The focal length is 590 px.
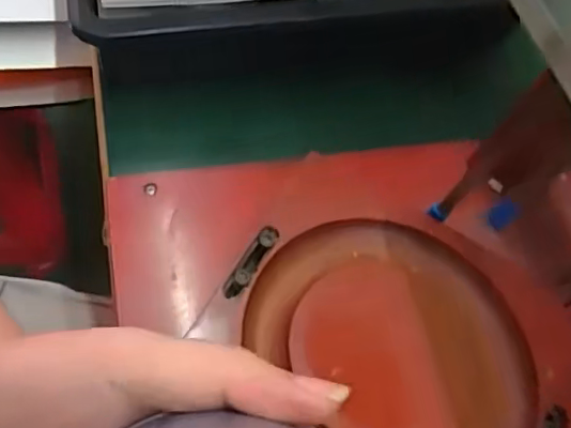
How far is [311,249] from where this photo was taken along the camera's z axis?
31.9 centimetres

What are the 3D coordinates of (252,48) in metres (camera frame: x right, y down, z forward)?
(-0.026, -0.121, 0.419)

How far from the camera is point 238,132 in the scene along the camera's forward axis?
523mm

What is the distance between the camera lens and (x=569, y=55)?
8.56 inches

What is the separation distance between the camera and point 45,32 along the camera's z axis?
1.738ft

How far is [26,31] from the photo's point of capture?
1.721ft

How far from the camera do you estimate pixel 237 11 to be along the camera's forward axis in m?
0.387

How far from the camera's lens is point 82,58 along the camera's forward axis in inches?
21.55

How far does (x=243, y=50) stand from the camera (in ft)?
1.376

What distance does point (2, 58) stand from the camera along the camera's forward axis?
1.735 ft
